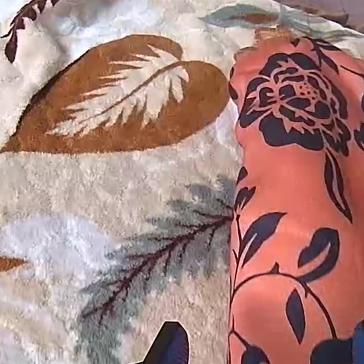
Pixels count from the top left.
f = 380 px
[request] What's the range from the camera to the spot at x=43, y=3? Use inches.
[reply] 10.9 in.
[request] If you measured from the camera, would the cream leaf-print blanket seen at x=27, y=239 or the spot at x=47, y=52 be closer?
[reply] The cream leaf-print blanket seen at x=27, y=239.
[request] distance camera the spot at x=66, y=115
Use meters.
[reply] 0.242 m.
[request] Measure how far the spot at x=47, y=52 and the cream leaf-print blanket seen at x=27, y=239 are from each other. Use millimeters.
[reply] 134 mm.
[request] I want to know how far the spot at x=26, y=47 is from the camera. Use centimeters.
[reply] 25.9 cm.
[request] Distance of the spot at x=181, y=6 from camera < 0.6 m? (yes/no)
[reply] Yes.
